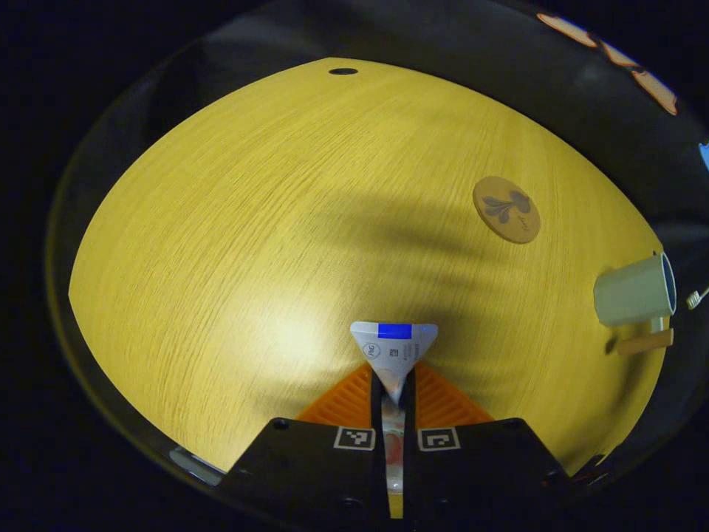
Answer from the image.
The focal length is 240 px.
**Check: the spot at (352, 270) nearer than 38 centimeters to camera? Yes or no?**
Yes.

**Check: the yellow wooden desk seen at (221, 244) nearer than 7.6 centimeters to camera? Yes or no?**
No.

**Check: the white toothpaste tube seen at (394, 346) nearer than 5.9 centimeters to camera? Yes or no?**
No.

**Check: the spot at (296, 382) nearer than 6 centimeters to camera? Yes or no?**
No.

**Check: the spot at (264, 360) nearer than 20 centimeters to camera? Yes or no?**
Yes.

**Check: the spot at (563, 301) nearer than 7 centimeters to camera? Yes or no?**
No.

